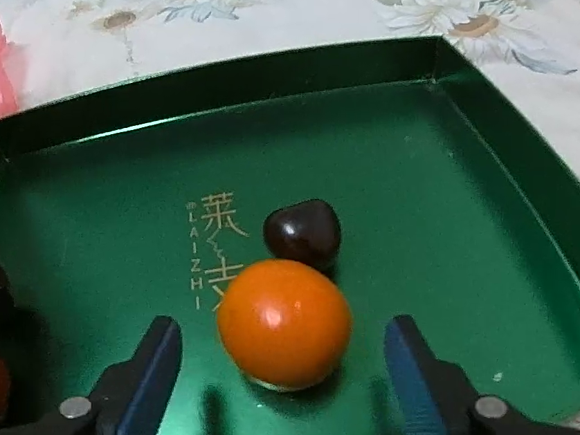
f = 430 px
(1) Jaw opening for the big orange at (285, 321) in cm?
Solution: 3.7 centimetres or so.
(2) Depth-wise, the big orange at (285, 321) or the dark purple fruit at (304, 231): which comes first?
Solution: The big orange is closer.
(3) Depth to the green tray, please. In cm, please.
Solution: I'd say 20.6 centimetres.
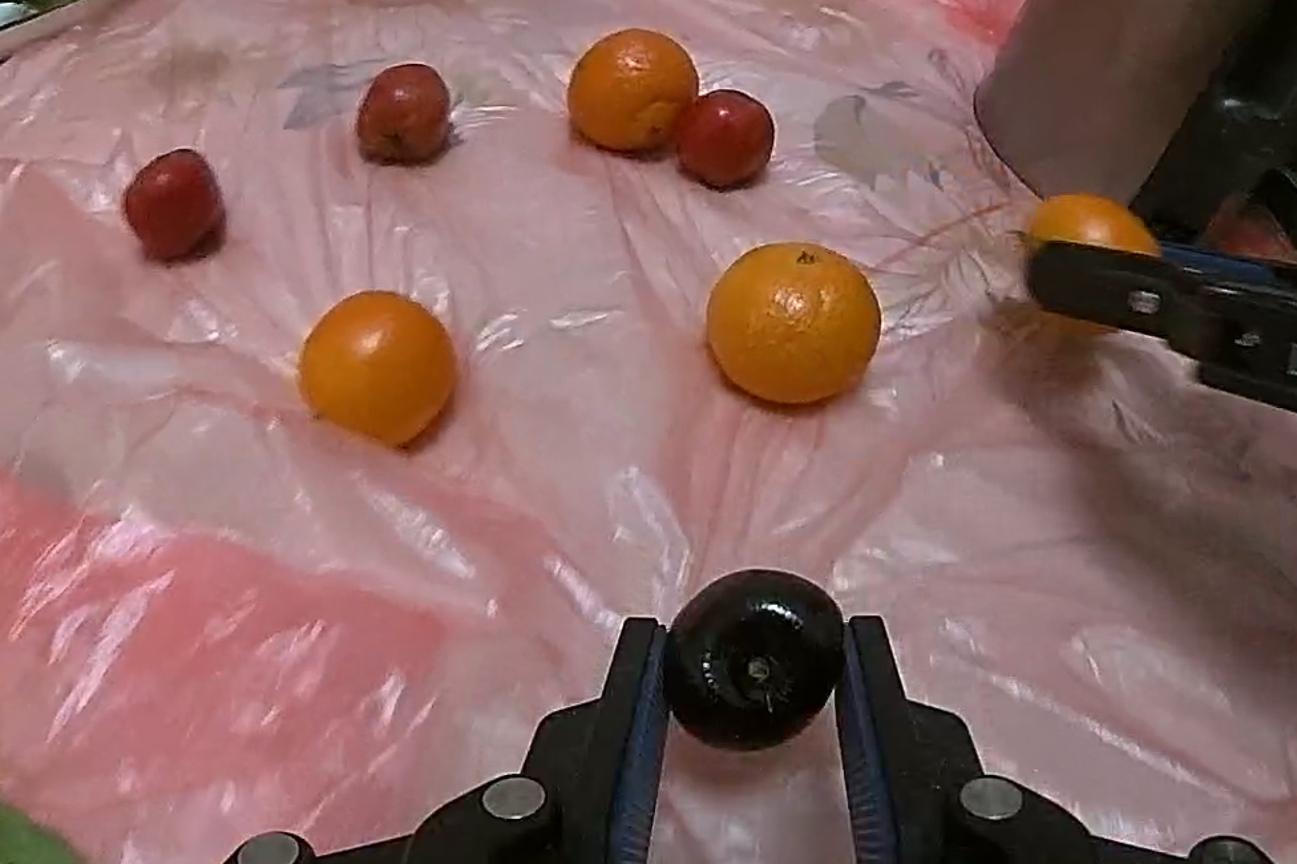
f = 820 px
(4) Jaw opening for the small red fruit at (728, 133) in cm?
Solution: 3.3 centimetres or so.
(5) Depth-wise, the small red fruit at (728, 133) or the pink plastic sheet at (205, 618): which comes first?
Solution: The pink plastic sheet is closer.
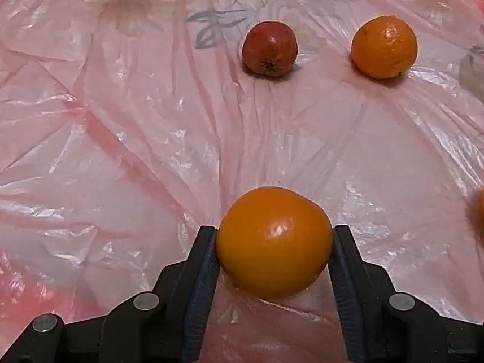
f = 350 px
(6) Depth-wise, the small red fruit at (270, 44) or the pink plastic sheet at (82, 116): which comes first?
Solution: The pink plastic sheet is closer.
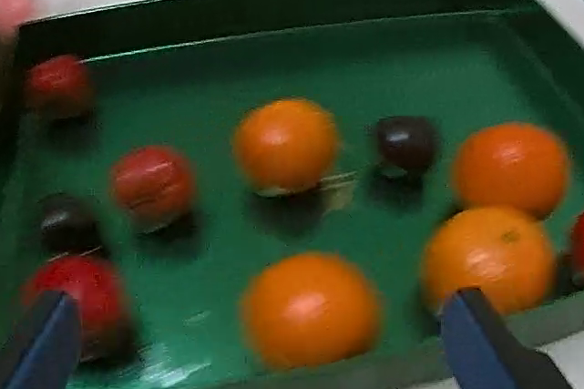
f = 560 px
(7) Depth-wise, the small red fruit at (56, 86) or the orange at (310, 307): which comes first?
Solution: The orange is closer.
